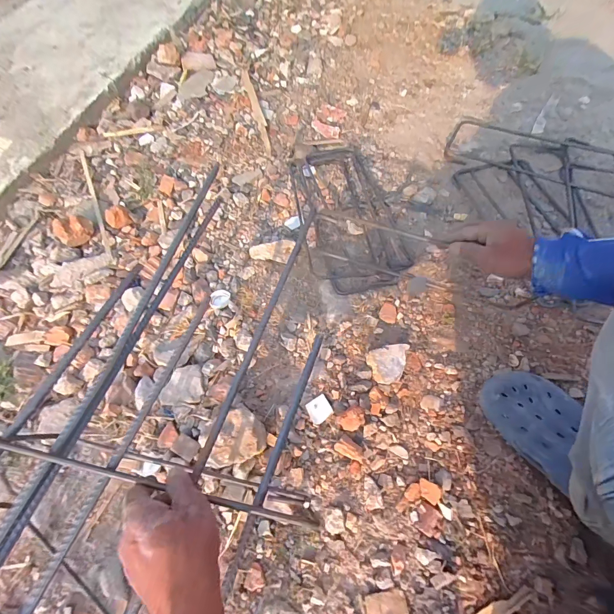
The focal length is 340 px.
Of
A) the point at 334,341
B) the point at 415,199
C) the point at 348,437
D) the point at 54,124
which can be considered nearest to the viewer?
the point at 348,437

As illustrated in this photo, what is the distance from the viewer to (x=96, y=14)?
98.7 centimetres

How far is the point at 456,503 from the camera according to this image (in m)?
0.468

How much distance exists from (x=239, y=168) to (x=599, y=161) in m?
0.785

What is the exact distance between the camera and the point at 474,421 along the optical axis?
20.16 inches

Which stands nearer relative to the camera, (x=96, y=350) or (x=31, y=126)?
(x=96, y=350)

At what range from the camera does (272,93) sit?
0.894m

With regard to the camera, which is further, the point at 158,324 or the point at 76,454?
the point at 158,324

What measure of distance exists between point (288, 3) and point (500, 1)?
73.8cm

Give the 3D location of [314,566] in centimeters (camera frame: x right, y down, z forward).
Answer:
(1.0, 34.6, 45.4)

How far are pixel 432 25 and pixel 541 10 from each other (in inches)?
14.15

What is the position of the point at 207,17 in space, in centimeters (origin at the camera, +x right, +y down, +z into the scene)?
(-29.3, -85.3, 100.4)

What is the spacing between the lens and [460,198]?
2.391ft

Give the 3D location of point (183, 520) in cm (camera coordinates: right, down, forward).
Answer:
(-10.2, 17.7, 28.1)

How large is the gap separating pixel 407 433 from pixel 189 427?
34.3cm

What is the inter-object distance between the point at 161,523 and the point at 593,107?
118.2cm

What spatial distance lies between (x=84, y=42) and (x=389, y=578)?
4.553ft

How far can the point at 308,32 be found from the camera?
101.3cm

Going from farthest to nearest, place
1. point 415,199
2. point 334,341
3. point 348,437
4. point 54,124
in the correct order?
1. point 54,124
2. point 415,199
3. point 334,341
4. point 348,437

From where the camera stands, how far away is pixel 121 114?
0.862 metres

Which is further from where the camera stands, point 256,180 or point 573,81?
point 573,81

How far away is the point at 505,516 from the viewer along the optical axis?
1.494ft

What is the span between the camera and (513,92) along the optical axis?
2.867 ft
